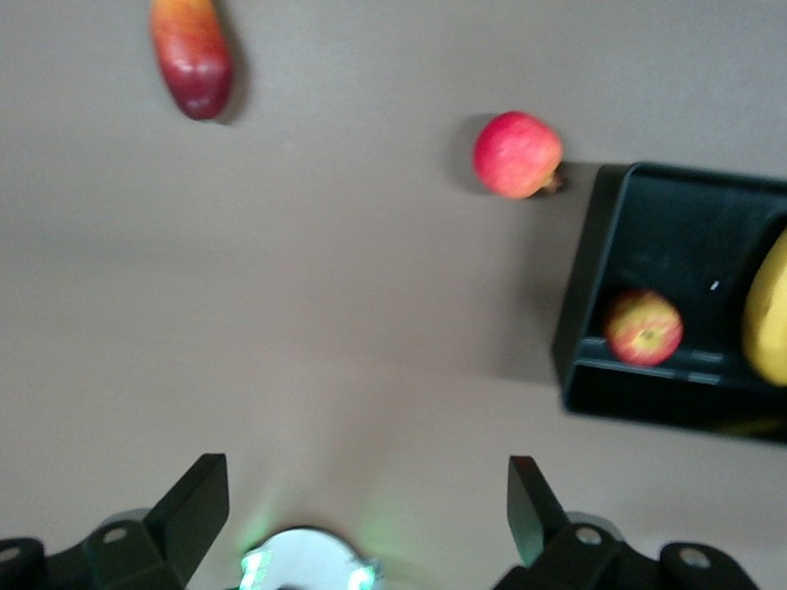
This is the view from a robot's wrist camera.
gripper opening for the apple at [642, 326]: 2.9 inches
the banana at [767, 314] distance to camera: 18.5 inches
